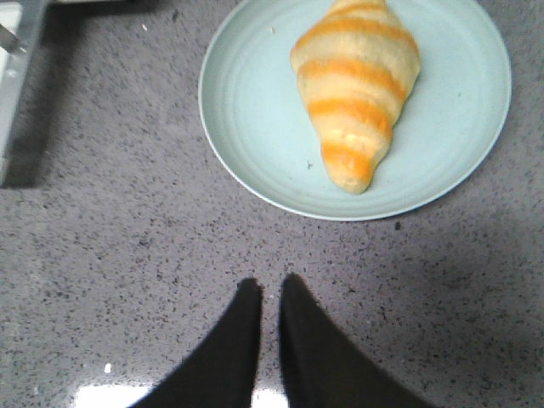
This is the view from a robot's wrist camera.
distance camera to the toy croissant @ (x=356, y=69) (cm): 25
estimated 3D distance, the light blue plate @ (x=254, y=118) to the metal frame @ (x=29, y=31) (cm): 19
